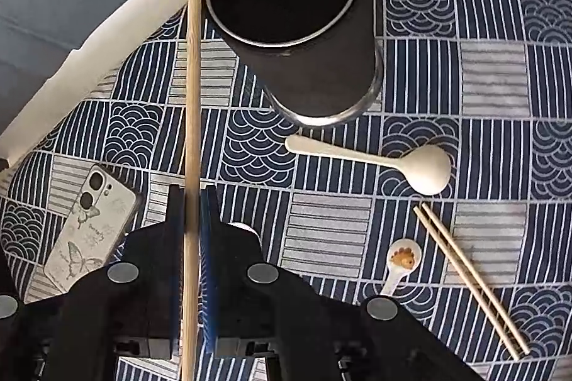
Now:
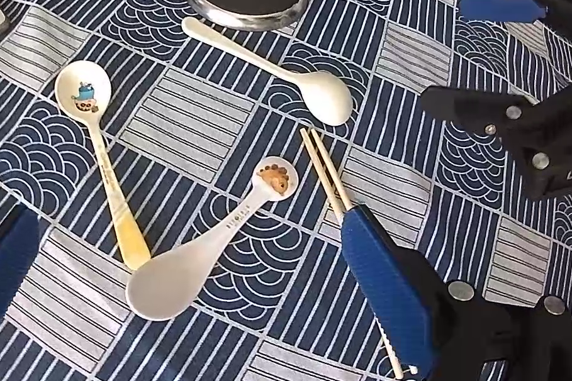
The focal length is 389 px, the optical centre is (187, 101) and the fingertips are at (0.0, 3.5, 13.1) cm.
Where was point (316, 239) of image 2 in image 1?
[443, 288]
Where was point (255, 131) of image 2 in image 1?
[379, 223]
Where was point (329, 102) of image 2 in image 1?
[431, 178]
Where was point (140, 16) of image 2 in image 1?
[246, 147]
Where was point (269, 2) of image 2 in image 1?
[348, 98]
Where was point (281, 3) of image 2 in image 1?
[362, 91]
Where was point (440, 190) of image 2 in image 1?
[534, 206]
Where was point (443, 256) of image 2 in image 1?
[542, 263]
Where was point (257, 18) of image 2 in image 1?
[346, 111]
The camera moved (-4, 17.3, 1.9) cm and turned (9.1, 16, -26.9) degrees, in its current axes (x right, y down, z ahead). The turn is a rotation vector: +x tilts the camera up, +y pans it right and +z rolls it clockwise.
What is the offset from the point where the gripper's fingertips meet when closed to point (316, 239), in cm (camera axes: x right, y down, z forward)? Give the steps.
Same point in image 1: (443, 288)
Lens distortion: too large to triangulate
Depth by eye ~ 23.1 cm
Right of the camera ~ 8.4 cm
Down from the camera ~ 8.9 cm
From the fingertips = (right, down, depth) - fingertips = (8.4, 8.9, 23.1) - (0.0, 3.5, 13.1) = (8.4, 5.4, 10.0) cm
Is that point where the fingertips would close? no
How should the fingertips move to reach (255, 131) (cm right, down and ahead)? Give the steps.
Same point in image 1: (379, 223)
Lens distortion: too large to triangulate
Depth by eye ~ 27.3 cm
Right of the camera = (x - centre x) * depth / focal length = (255 - 187) * 27.3 / 389 = 4.8 cm
Down from the camera = (y - centre y) * depth / focal length = (131 - 101) * 27.3 / 389 = 2.1 cm
From the fingertips = (right, down, depth) - fingertips = (4.8, 2.1, 27.3) - (0.0, 3.5, 13.1) = (4.8, -1.4, 14.2) cm
Is that point where the fingertips would close? no
